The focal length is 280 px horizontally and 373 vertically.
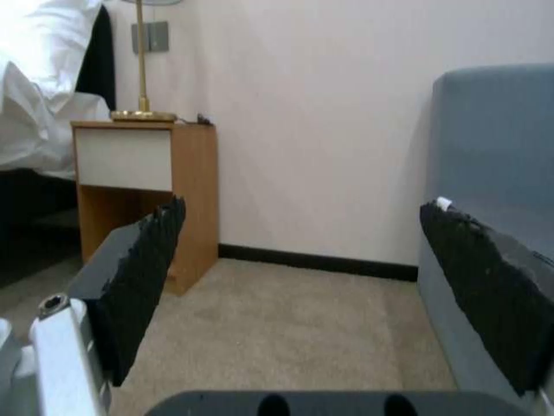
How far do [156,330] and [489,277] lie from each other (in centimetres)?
85.9

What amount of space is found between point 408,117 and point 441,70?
0.504 ft

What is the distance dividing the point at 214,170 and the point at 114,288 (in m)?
1.141

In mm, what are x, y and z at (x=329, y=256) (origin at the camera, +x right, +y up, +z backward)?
(217, -148, -1159)

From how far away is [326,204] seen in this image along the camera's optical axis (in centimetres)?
113.7

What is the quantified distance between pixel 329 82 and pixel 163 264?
1.075 meters

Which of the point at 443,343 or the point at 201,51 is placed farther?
the point at 201,51

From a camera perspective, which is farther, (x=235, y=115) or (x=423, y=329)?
(x=235, y=115)

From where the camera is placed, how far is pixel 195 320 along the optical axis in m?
0.850

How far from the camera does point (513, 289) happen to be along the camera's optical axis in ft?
0.258

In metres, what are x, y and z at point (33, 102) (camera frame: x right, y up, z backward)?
(-0.705, 0.230, -0.811)

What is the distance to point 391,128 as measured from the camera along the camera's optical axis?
3.436 ft

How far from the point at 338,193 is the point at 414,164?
289mm

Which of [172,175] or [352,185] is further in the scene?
[352,185]

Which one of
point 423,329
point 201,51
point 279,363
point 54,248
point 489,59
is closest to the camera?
point 279,363

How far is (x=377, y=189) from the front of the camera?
3.564ft

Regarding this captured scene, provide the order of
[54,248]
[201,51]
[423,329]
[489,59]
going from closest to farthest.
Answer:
[423,329] → [489,59] → [201,51] → [54,248]

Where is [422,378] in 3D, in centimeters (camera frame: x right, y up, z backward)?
(34.9, -30.7, -67.4)

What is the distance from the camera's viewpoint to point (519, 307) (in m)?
0.077

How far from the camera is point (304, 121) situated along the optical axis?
111.8 cm

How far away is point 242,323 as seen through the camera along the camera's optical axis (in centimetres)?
84.6

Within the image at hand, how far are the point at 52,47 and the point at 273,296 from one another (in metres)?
1.075

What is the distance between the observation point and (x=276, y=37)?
3.625 feet
